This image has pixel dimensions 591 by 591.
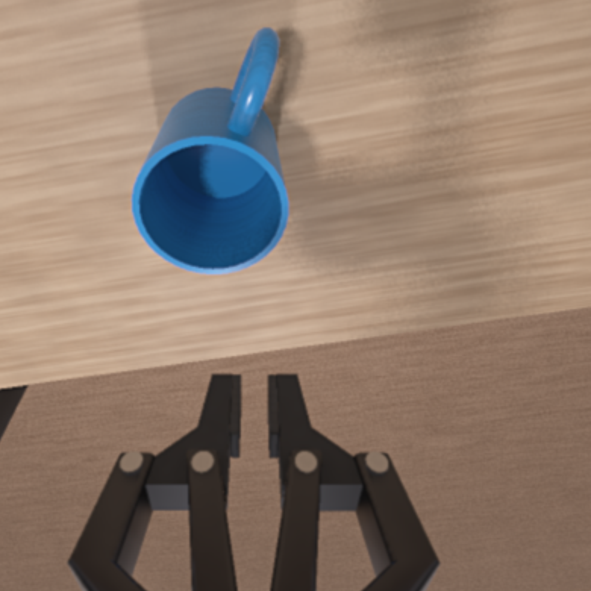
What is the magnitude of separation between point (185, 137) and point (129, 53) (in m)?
0.083

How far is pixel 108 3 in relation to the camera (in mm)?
168

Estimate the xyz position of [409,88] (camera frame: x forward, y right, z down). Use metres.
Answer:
(0.213, 0.061, -0.112)

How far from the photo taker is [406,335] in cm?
148.6

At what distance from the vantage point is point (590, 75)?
0.724 ft

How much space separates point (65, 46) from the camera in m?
0.177

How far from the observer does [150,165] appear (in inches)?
5.81

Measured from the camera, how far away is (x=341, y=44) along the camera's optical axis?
19.4cm

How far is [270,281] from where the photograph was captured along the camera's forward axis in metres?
0.290

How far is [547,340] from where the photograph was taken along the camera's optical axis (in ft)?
5.181

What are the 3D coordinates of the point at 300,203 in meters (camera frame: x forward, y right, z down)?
(0.251, 0.002, -0.059)

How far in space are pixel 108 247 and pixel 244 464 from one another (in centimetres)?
191.4
